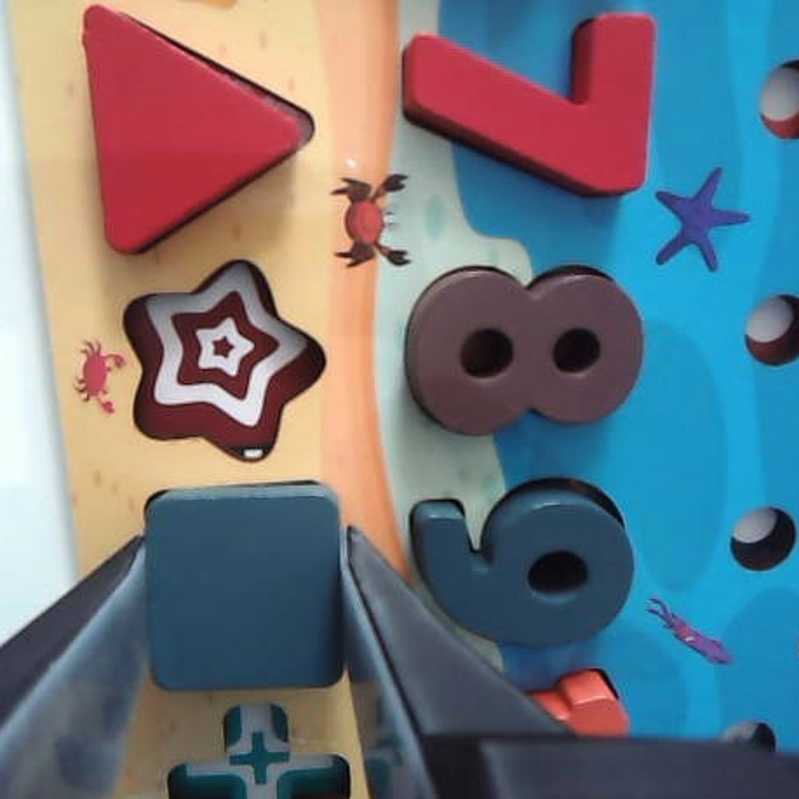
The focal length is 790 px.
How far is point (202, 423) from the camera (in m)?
0.146
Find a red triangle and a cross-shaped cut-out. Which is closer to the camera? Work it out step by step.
Red triangle: at (187, 131), depth ≈ 12.5 cm
Cross-shaped cut-out: at (260, 784), depth ≈ 16.4 cm
Compare the depths: 12.5 < 16.4
Answer: red triangle
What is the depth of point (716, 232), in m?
0.140
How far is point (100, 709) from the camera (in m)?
0.089
